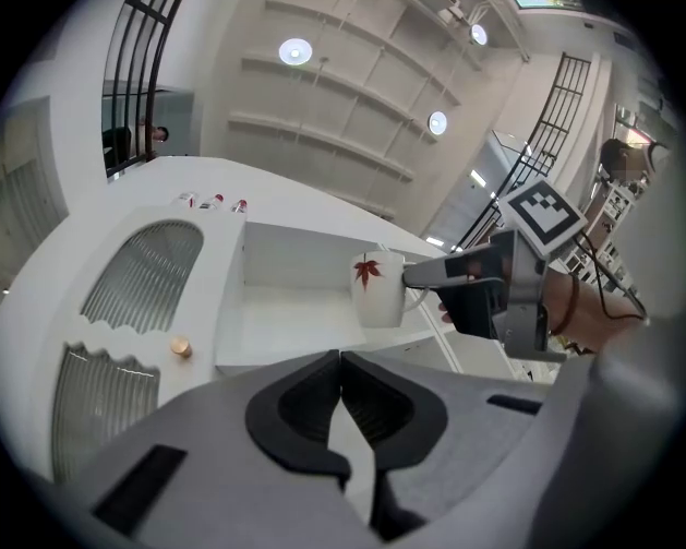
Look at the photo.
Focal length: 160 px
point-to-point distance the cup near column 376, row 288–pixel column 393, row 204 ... 663.2 cm
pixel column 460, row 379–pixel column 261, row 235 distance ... 45.5 cm
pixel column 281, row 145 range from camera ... 343.4 cm
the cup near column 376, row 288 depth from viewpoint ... 19.7 cm
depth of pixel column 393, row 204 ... 594.5 cm
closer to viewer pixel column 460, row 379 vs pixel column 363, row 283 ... Pixel column 460, row 379
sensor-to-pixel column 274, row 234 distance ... 40.6 cm
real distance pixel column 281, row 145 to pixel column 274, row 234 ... 460.8 cm
